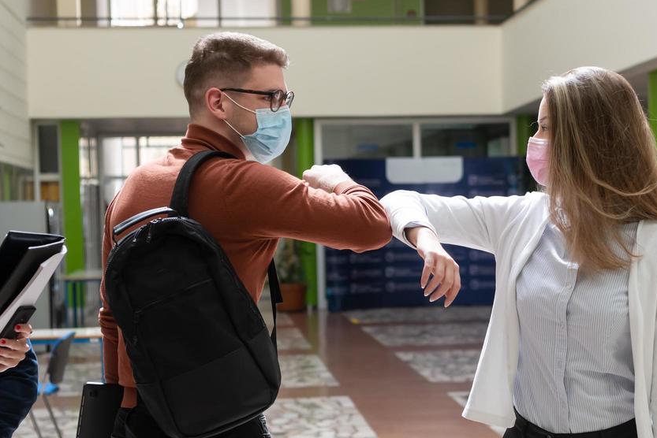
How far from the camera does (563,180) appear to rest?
2.23 m

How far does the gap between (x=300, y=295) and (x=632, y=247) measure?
15.2m

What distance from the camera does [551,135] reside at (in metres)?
2.25

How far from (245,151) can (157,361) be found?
1.64ft

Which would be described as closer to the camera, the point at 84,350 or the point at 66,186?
the point at 84,350

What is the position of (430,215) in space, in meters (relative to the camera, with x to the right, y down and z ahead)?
(0.22, -0.01, 2.45)

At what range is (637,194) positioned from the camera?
85.9 inches

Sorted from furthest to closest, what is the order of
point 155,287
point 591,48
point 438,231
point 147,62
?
1. point 147,62
2. point 591,48
3. point 438,231
4. point 155,287

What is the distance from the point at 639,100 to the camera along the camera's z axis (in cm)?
225

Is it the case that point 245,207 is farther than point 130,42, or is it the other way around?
point 130,42

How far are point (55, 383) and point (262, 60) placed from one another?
16.9ft

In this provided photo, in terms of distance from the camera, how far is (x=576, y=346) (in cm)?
220

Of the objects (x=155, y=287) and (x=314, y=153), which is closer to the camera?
(x=155, y=287)

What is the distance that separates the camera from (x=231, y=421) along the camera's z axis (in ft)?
6.81

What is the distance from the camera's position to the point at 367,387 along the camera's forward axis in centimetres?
946

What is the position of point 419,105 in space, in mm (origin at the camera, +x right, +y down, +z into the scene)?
(1377, -1713, 17101)

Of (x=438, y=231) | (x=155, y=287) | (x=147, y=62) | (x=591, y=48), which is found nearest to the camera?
(x=155, y=287)

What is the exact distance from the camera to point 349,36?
17.0 m

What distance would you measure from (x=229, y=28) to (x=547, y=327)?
16.2 meters

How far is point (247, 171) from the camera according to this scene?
6.96ft

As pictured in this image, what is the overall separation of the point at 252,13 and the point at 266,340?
17.5m

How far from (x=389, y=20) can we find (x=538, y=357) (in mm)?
16064

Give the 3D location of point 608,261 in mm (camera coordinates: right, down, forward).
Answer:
(546, 81, 2161)
